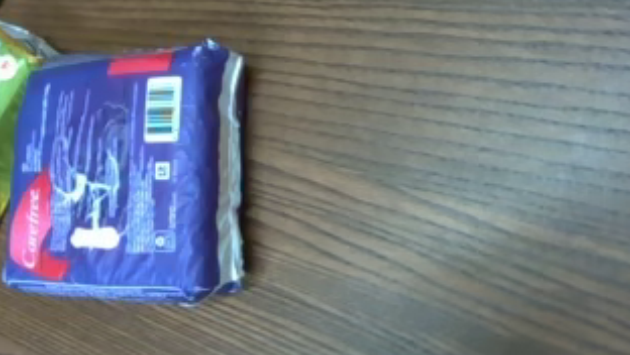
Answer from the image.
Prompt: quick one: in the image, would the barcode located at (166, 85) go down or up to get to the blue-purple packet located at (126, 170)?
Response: Down.

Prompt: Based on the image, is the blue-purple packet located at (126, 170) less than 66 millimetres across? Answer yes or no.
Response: No.

